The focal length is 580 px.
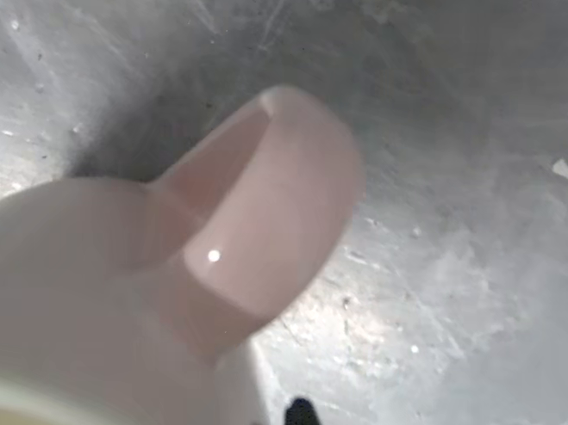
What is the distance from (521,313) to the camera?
6.71 inches

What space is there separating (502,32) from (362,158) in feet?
0.150

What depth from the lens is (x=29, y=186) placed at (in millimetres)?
157

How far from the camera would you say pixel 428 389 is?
178 millimetres

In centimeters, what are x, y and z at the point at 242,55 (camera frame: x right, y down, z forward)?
(-1.1, -3.8, 14.6)

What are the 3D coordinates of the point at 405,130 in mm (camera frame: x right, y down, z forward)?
(32, -21, 153)

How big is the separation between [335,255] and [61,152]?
0.079 meters

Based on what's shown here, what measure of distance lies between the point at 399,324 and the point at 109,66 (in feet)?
0.339

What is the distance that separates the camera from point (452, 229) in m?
0.162

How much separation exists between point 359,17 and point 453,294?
7.5 centimetres

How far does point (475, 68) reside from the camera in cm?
14.8

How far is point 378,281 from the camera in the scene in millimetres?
167

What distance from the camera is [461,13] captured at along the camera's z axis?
0.471 feet

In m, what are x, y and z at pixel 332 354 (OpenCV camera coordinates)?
(0.013, 0.036, 0.174)

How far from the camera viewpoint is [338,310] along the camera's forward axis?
0.558 feet

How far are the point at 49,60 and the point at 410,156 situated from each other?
9.9 centimetres

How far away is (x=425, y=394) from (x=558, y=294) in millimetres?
45

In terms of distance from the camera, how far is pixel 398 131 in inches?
6.04
